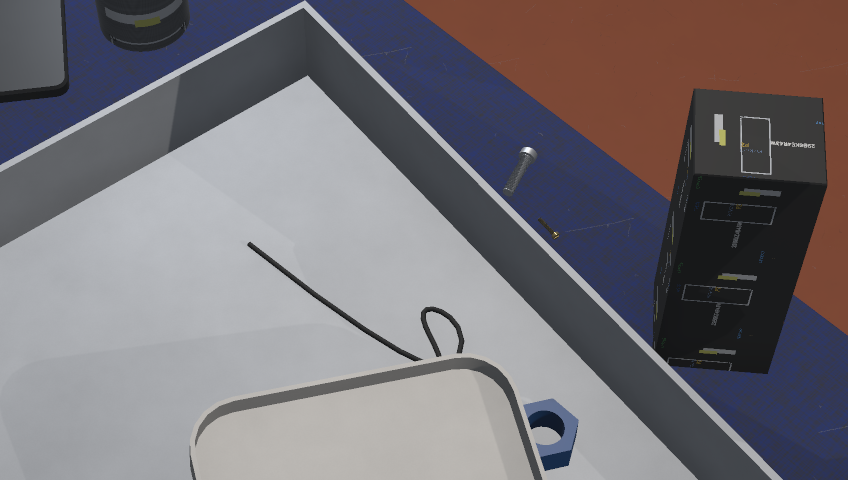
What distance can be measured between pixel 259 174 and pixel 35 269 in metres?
0.169

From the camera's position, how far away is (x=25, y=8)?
1.339 m

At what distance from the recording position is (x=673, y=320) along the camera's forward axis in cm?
113.1

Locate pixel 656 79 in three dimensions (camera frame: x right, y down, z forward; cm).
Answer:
(31.9, -22.0, 245.7)

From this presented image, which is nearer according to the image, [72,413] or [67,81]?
[72,413]

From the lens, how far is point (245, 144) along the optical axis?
50.27 inches

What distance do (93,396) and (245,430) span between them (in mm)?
126

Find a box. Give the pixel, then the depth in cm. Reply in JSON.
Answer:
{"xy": [737, 228], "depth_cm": 104.8}

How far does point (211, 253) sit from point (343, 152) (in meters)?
0.125

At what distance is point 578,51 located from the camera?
8.156 ft

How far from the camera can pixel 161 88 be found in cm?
121.7

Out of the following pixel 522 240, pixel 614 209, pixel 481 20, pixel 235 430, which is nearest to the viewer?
pixel 235 430

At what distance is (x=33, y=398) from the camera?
1.152 m

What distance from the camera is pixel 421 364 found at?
110.4 centimetres

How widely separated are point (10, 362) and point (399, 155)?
30.0 centimetres

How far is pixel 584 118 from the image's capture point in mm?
2415

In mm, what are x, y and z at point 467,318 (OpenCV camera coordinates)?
(29, 52, 1192)

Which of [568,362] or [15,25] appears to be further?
[15,25]
